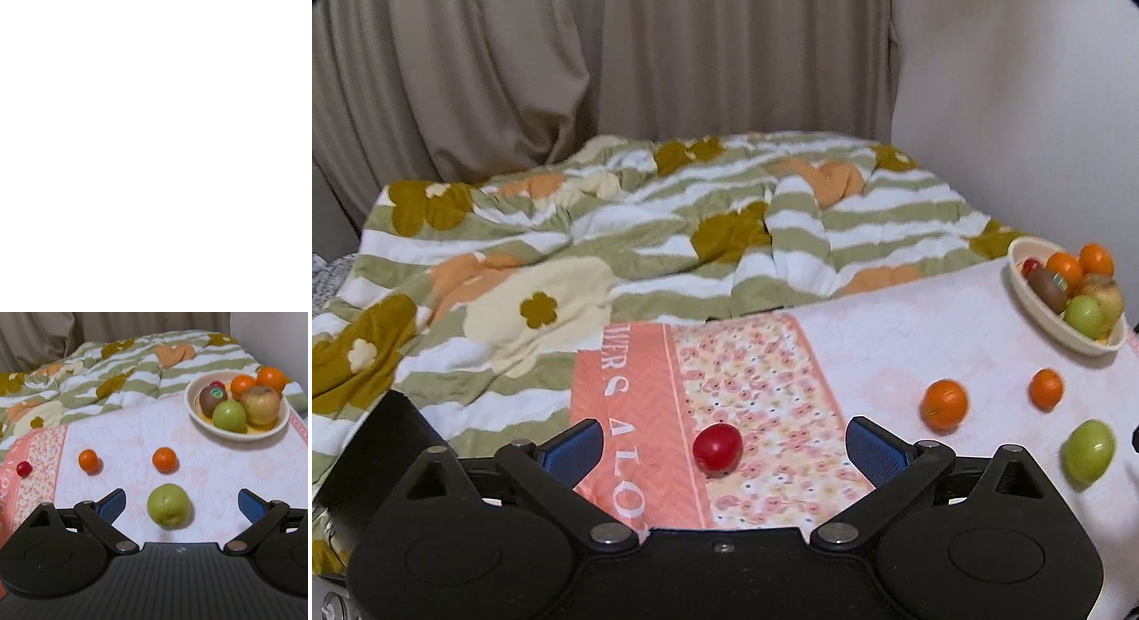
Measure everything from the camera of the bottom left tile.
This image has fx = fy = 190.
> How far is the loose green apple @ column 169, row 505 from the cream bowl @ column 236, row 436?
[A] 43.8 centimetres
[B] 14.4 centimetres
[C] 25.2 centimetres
[B]
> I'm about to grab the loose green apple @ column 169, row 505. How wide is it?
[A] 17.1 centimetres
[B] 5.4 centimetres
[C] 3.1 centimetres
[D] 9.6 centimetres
[B]
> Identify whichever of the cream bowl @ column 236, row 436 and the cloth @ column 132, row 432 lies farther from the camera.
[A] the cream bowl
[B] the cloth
[B]
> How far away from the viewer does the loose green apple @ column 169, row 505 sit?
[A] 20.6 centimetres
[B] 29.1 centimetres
[A]
